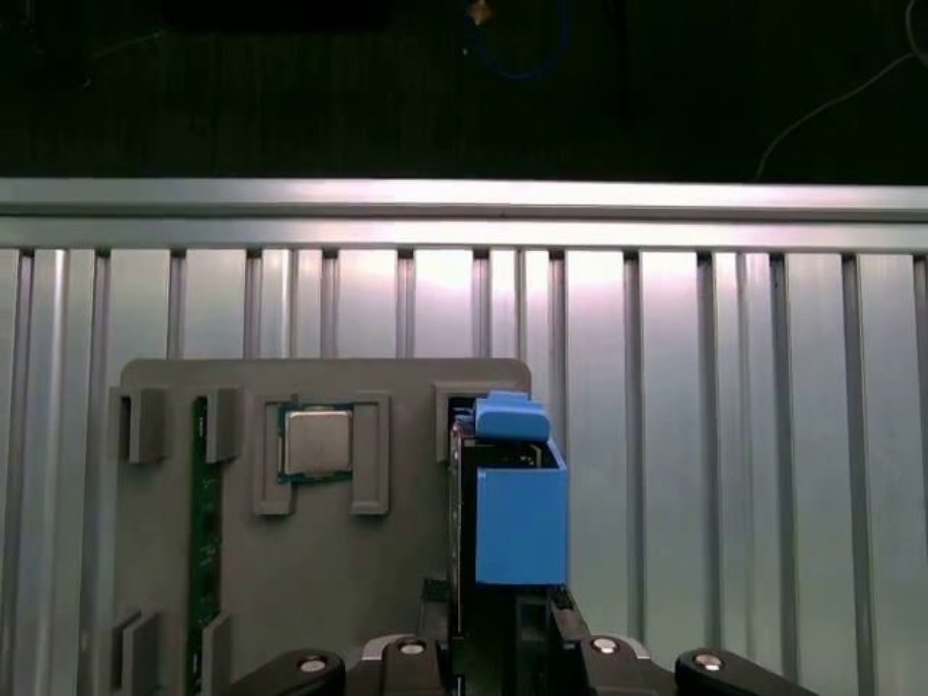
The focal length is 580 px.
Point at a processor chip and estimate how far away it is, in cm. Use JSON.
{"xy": [315, 440], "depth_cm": 27.6}
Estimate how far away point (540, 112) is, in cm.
111.3
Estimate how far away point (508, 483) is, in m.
0.13
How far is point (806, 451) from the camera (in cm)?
29.8
